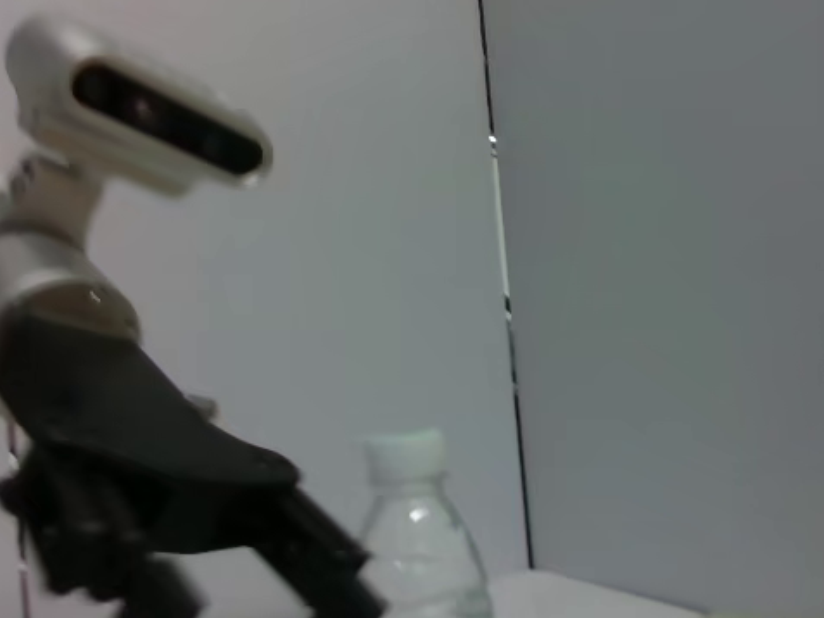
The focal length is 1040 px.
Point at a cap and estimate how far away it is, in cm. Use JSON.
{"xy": [401, 458], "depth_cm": 41.1}
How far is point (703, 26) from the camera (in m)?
0.713
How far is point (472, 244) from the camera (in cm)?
92.2
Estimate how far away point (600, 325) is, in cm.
82.9
